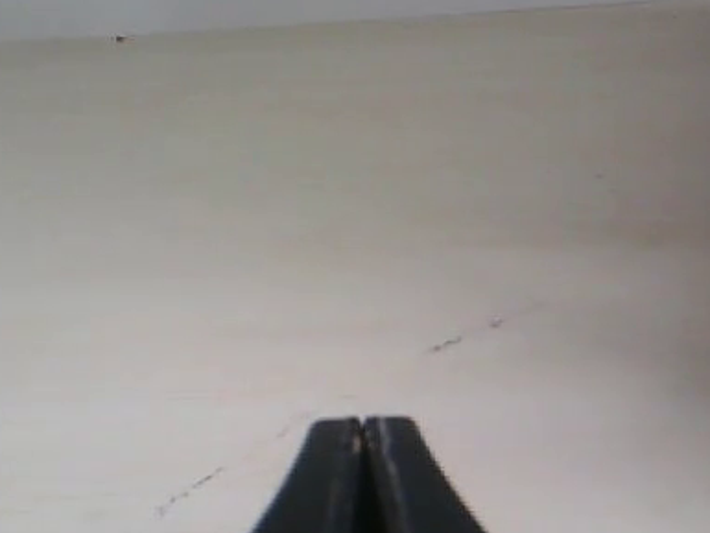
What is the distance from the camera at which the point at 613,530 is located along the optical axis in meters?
0.297

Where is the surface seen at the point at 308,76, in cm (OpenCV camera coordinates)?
(-3.0, -12.3, 58.4)

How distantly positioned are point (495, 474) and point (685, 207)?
0.190 meters

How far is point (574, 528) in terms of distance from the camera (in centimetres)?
29.9

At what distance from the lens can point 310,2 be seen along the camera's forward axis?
2.097 ft

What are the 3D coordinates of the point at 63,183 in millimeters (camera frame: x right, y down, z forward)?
(-160, -46, 497)

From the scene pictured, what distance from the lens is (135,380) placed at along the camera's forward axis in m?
0.370

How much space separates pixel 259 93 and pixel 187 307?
20.9 cm

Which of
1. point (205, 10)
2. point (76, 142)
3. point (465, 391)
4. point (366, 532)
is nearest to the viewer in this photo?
point (366, 532)

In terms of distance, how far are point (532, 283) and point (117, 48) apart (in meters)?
0.379

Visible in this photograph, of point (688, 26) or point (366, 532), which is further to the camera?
point (688, 26)

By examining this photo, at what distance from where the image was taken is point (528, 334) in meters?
0.374

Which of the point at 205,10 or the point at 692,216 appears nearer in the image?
the point at 692,216

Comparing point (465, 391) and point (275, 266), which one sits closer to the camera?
point (465, 391)

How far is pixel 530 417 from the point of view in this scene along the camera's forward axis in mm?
338

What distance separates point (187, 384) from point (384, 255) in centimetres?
11.4

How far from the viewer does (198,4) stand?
0.642 meters

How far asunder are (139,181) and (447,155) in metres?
0.169

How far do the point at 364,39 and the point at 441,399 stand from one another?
34.7 centimetres

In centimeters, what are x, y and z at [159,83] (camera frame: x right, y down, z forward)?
(-12.7, -11.9, 58.9)

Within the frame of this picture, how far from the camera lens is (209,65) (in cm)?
60.7

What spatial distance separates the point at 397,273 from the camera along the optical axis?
1.356 ft

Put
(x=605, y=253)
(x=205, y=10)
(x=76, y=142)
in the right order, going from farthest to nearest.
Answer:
(x=205, y=10) > (x=76, y=142) > (x=605, y=253)
